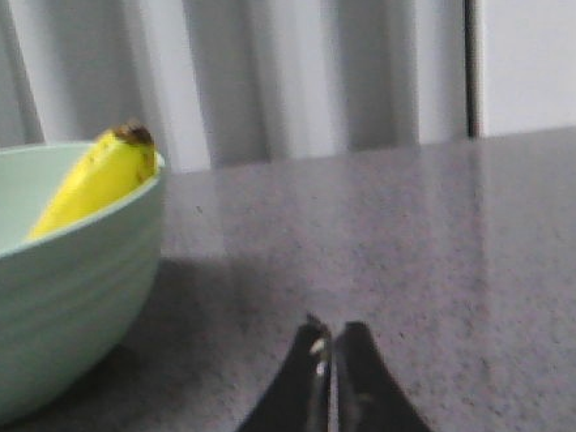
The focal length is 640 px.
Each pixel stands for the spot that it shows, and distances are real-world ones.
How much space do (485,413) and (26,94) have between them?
0.568 metres

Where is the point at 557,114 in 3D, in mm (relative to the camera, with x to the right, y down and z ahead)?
(274, -104, 633)

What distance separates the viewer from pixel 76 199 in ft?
0.934

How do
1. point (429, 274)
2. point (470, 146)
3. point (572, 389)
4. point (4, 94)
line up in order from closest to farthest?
point (572, 389)
point (429, 274)
point (470, 146)
point (4, 94)

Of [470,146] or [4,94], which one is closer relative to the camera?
[470,146]

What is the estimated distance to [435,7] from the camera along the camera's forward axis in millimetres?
606

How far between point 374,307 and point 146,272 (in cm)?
12.6

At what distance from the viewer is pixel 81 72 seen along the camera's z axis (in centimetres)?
65.1

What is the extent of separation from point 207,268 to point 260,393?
0.155 m

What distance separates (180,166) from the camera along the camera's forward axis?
686mm

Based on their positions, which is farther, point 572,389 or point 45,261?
point 572,389

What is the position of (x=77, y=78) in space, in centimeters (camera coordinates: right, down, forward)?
(-20.8, -13.7, 65.2)

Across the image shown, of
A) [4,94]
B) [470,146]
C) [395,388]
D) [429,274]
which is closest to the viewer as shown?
[395,388]

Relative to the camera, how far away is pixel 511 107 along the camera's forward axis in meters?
0.635

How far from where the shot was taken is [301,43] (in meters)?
0.637

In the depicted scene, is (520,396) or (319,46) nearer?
(520,396)

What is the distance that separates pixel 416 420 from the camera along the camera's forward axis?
0.082 metres

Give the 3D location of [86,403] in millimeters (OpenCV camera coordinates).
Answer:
(-92, 87, 308)

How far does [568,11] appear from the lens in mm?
594

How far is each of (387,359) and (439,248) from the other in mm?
127

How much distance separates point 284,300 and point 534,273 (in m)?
0.146

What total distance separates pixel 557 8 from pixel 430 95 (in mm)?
144

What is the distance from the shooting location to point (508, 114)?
0.637m
